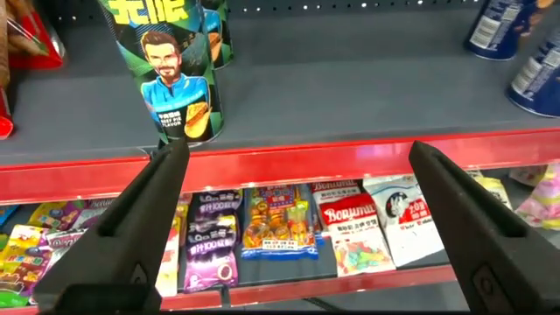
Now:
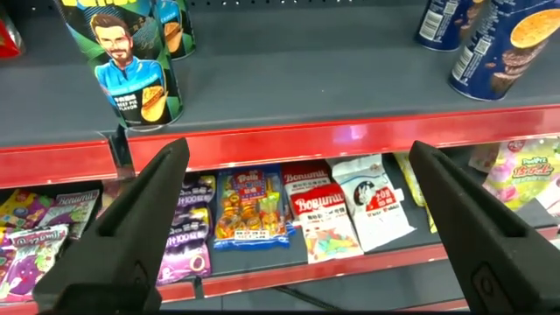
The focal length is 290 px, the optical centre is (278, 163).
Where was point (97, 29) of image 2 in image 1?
[147, 46]
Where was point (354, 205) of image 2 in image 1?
[386, 216]
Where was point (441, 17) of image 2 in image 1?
[498, 24]
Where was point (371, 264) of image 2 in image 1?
[404, 280]
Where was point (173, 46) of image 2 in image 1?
[213, 57]
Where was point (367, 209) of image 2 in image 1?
[400, 222]
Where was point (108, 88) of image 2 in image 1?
[152, 105]
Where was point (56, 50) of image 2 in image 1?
[96, 60]
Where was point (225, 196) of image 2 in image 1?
[253, 204]
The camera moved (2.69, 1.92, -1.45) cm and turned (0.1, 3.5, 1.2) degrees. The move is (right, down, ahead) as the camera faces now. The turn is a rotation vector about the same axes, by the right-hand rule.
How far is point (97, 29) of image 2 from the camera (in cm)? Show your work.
In image 1: (147, 46)
Lens distortion: small
Without the rotation = (147, 46) rotated by (-0.1, -3.5, -1.2) degrees = (123, 46)
Shift in x = 123 - 97 = 26 px
Pixels from centre = 123 - 278 = -155 px
Depth = (focal length · move right - pixels from centre · move ahead) / shift = (290 · 2.69 - (-155) · (-1.45)) / 26 = (780.1 - 224.75) / 26 = 555.35 / 26 = 21.4 cm
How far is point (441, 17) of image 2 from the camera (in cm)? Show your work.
In image 1: (498, 24)
Lens distortion: small
Without the rotation = (498, 24) rotated by (-0.1, -3.5, -1.2) degrees = (468, 26)
Shift in x = 468 - 441 = 27 px
Pixels from centre = 468 - 278 = 190 px
Depth = (focal length · move right - pixels from centre · move ahead) / shift = (290 · 2.69 - 190 · (-1.45)) / 27 = (780.1 - (-275.5)) / 27 = 1055.6 / 27 = 39.1 cm
